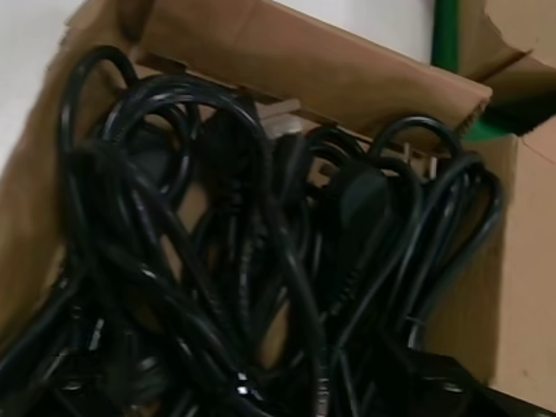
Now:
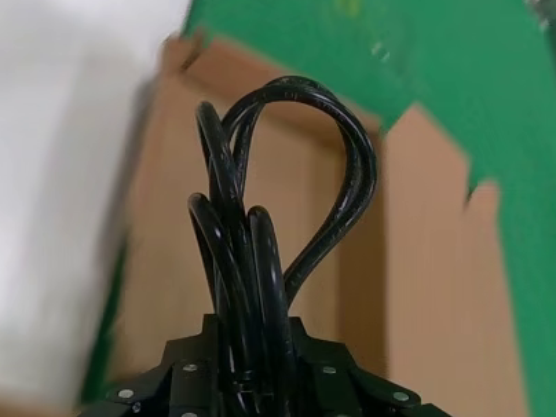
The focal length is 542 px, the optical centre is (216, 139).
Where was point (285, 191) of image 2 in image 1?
out of view
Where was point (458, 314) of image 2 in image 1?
out of view
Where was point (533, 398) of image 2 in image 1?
out of view
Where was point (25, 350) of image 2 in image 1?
hidden
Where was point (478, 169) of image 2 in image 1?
out of view
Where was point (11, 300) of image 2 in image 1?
[354, 19]
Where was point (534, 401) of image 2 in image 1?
out of view
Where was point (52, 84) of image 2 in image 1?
out of view
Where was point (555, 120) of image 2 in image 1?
out of view
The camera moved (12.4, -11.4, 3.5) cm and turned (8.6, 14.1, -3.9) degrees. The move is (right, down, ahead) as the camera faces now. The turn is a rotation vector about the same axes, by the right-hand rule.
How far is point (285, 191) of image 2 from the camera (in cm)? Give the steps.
In image 1: out of view, so can't triangulate
Depth by eye ≈ 45.0 cm
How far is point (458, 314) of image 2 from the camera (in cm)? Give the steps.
In image 1: out of view, so can't triangulate
Depth by eye ≈ 47.3 cm
